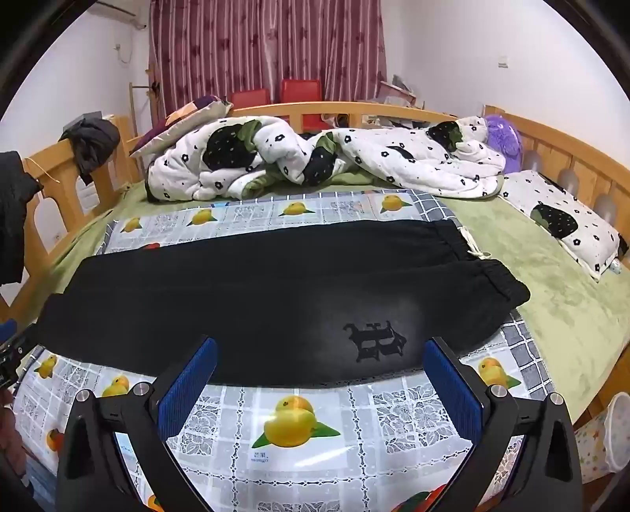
Seen from the camera, point x=258, y=91 lies at a depth of 1754 millimeters.
From the lens, point x=464, y=148 is about 787 millimeters away.
The real-world distance between point x=362, y=420 and point x=258, y=91 is approximately 2434 millimeters.
The depth at point x=362, y=420 is 214 millimeters.
Of the two, point x=275, y=76 and point x=353, y=345, the farther is point x=275, y=76.
The camera is separated from point x=201, y=203 by 671 millimeters.
